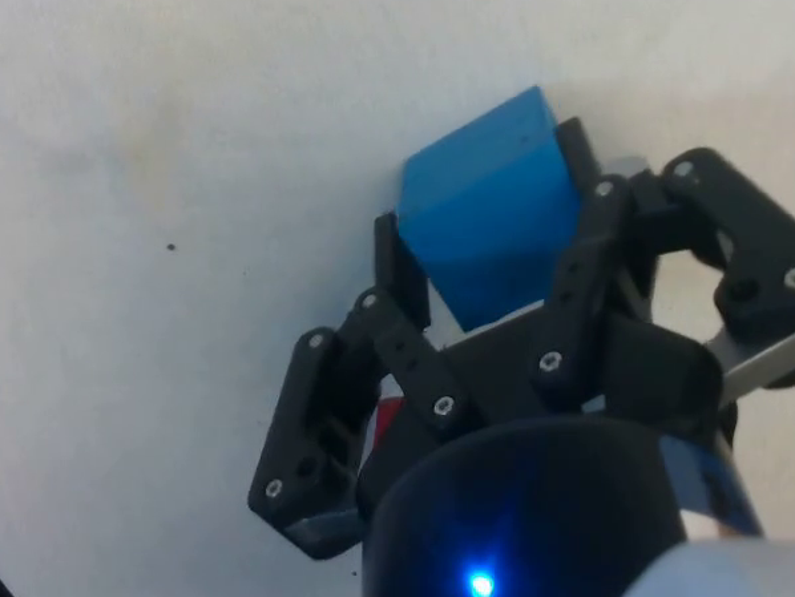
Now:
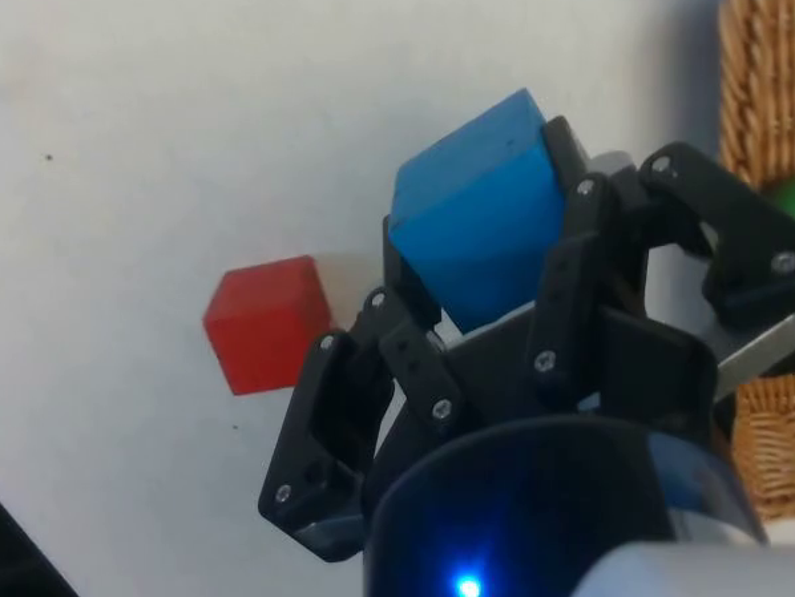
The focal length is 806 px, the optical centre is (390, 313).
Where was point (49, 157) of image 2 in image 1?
[173, 247]
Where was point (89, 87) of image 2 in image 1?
[245, 164]
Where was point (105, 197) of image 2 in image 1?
[241, 301]
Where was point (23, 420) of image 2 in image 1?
[84, 547]
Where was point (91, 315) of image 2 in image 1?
[194, 437]
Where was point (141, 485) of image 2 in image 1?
out of view
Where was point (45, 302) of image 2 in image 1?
[137, 418]
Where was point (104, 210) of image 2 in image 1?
[236, 317]
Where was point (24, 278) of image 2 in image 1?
[113, 388]
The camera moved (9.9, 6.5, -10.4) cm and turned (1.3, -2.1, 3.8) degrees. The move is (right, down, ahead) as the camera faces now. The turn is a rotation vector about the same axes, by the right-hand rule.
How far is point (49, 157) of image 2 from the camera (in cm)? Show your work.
Same point in image 1: (173, 247)
Lens distortion: small
With the camera's turn undone = (173, 247) rotated by (-1.3, 2.1, -3.8) degrees = (201, 279)
Shift in x = 201 - 49 = 152 px
Pixels from centre = 201 - 390 = -189 px
Depth = (focal length * move right - pixels from centre * move ahead) / shift = (806 * 9.9 - (-189) * (-10.4)) / 152 = (7979.4 - 1965.6) / 152 = 6013.8 / 152 = 39.6 cm
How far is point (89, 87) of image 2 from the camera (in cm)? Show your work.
Same point in image 1: (245, 164)
Lens distortion: small
With the camera's turn undone = (245, 164) rotated by (-1.3, 2.1, -3.8) degrees = (267, 193)
Shift in x = 267 - 89 = 178 px
Pixels from centre = 267 - 390 = -123 px
Depth = (focal length * move right - pixels from centre * move ahead) / shift = (806 * 9.9 - (-123) * (-10.4)) / 178 = (7979.4 - 1279.2) / 178 = 6700.2 / 178 = 37.6 cm
